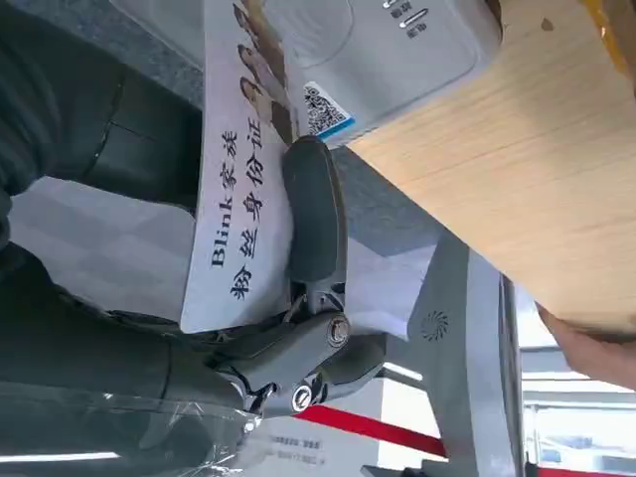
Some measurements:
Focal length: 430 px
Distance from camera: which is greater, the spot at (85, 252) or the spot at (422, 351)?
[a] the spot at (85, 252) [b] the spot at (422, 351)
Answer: a
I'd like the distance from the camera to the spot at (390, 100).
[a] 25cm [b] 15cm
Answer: b
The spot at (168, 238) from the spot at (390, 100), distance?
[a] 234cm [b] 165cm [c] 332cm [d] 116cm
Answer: a
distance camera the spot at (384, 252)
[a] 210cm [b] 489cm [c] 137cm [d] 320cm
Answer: a
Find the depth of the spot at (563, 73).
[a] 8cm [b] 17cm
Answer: b
